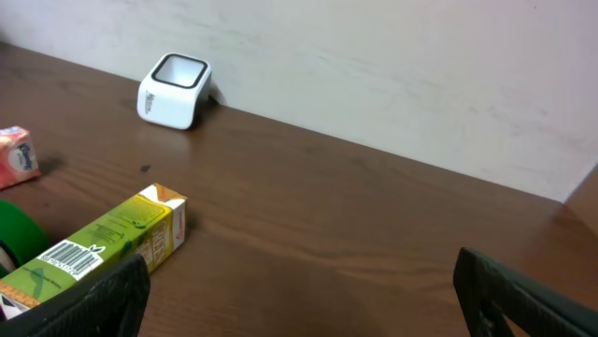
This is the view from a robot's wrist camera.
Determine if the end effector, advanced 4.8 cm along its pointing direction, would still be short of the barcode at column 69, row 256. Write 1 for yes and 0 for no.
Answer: 1
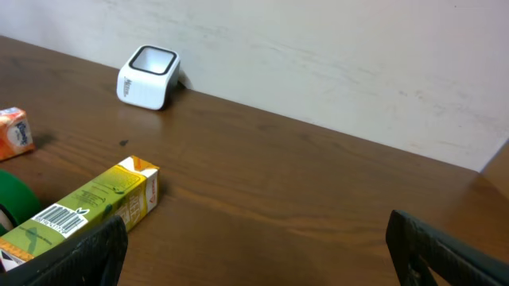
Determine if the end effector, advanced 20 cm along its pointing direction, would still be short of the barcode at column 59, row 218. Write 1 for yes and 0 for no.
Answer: 0
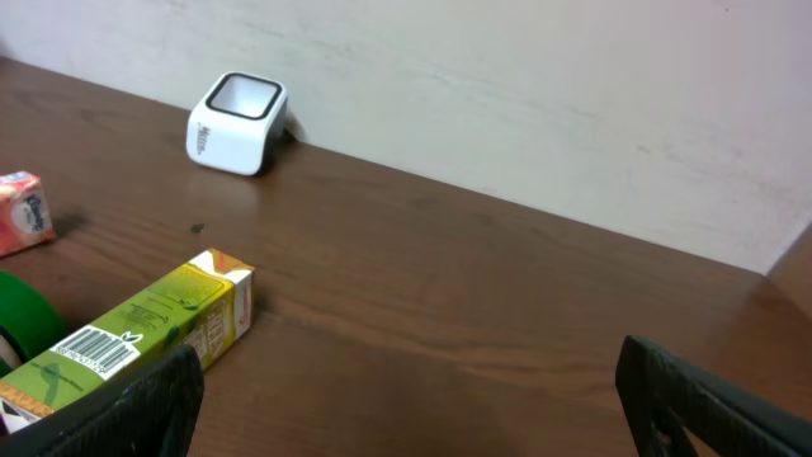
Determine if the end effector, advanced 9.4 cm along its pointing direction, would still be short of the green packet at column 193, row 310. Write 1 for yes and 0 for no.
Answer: 1
